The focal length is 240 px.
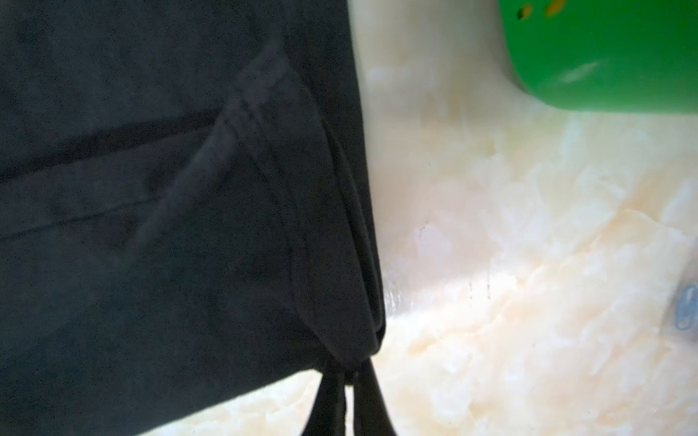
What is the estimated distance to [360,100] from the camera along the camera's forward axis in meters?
0.096

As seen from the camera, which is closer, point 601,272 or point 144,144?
point 144,144

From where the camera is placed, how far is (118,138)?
81 millimetres

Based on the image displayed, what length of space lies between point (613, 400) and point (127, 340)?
27.4cm

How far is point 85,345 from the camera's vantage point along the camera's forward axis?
9.2 centimetres

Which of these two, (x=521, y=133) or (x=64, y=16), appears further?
(x=521, y=133)

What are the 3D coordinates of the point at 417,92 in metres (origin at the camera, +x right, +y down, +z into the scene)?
(0.028, -0.047, 0.099)

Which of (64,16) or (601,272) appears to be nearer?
(64,16)

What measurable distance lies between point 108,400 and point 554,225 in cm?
21.2

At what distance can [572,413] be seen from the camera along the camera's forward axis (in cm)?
15.4

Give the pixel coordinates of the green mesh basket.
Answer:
(604,56)

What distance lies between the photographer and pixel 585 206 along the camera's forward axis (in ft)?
0.409

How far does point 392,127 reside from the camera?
0.100 meters

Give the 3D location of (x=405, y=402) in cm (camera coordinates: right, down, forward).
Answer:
(3.1, 9.1, 12.8)

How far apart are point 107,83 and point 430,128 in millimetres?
115

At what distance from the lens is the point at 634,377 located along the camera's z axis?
0.516 feet

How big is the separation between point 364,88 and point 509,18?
0.056m

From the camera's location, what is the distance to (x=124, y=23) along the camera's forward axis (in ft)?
0.249
